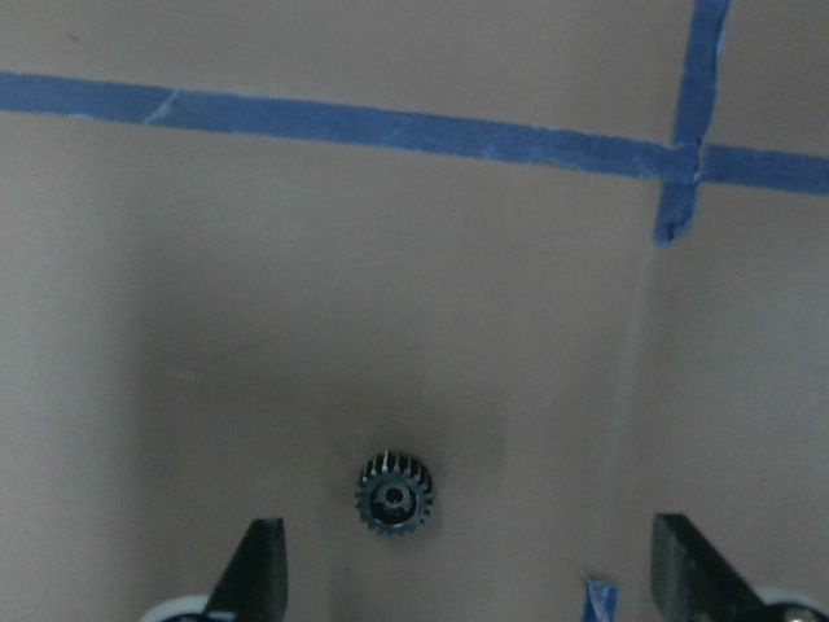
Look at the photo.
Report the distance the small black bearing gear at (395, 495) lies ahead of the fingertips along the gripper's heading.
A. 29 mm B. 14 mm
B. 14 mm
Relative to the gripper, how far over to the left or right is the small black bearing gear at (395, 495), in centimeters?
Left 1.9 cm.
